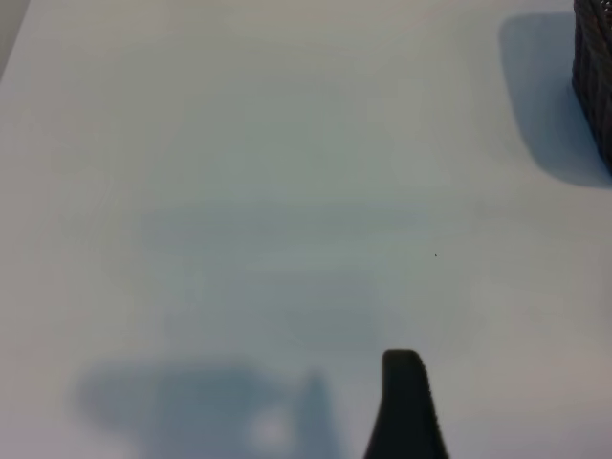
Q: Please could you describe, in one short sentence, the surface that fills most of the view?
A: It is a smooth, pale, slightly glossy surface with soft shadows or reflections on it.
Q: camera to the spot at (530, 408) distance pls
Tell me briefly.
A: About 9.3 inches from the camera.
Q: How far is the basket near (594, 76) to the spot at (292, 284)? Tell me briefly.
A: Around 8.6 inches.
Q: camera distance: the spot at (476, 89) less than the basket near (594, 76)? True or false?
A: false
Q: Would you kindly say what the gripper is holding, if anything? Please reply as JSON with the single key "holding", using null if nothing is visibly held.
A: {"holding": null}
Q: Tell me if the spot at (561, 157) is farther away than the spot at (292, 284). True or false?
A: true
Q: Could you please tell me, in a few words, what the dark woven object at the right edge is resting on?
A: On the pale tabletop
